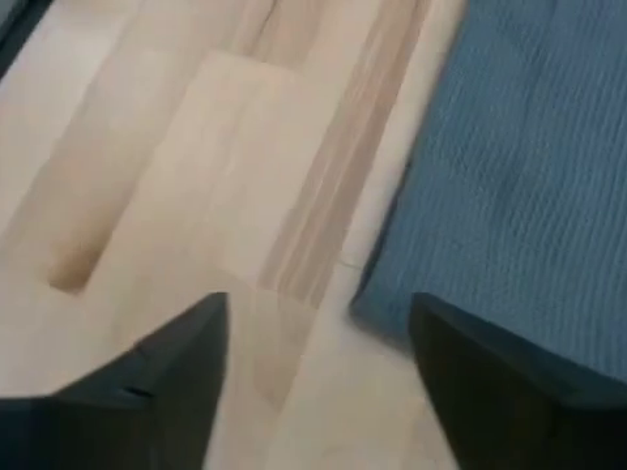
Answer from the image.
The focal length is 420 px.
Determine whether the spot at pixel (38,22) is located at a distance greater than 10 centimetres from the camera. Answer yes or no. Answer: yes
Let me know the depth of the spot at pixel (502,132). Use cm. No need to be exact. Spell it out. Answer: nineteen centimetres
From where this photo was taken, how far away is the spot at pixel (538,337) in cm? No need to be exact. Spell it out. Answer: seventeen centimetres
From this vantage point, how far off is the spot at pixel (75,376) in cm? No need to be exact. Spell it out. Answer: sixteen centimetres
